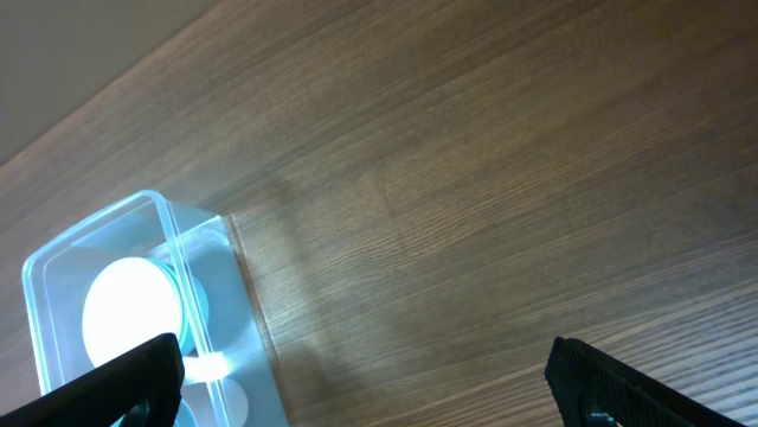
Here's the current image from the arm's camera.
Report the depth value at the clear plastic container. The clear plastic container lies at roughly 32.6 centimeters from the camera.
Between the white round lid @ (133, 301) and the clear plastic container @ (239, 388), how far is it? The straight-line distance between the clear plastic container @ (239, 388) and the white round lid @ (133, 301) is 14.1 centimeters.
